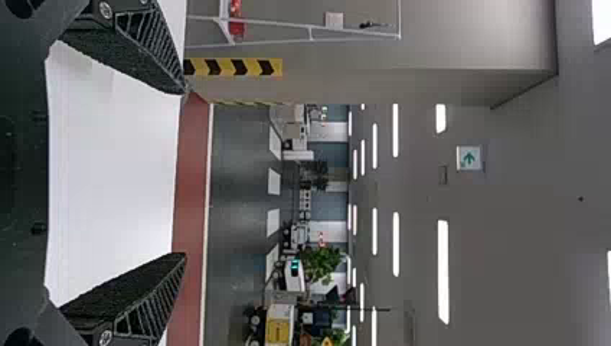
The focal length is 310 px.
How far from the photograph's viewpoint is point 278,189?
26.898 feet

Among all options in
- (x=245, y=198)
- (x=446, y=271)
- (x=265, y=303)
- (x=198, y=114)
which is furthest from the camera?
(x=265, y=303)

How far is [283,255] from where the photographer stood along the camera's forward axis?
29.164 feet

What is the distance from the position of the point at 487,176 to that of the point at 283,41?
90.14 inches

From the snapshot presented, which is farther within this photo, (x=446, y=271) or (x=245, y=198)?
(x=245, y=198)

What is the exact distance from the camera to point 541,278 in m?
2.259

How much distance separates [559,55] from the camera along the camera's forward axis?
2.111 metres

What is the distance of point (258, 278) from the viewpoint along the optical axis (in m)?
5.732

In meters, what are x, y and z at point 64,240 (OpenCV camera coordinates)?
(-0.263, 0.073, 0.331)

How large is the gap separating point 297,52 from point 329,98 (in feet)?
2.199

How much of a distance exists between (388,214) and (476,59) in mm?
5389

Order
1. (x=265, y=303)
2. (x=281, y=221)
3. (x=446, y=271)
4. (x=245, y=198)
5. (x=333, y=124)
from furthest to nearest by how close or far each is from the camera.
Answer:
(x=333, y=124) > (x=281, y=221) > (x=265, y=303) > (x=245, y=198) > (x=446, y=271)

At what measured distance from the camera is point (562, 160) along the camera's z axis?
2074 millimetres

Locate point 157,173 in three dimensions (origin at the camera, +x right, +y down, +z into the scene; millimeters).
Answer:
(-254, 3, 519)

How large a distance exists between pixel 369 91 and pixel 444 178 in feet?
6.494

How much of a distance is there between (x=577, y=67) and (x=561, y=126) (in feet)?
1.235

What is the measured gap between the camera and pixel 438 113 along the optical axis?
13.923ft

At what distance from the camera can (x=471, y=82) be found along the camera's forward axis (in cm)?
235.1

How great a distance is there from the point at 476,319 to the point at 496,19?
276.8 cm

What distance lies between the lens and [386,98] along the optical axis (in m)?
2.750

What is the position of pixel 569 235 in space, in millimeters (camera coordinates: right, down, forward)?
(1686, 416, 2012)

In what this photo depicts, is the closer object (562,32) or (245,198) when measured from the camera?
(562,32)

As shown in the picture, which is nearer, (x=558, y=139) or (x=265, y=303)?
(x=558, y=139)
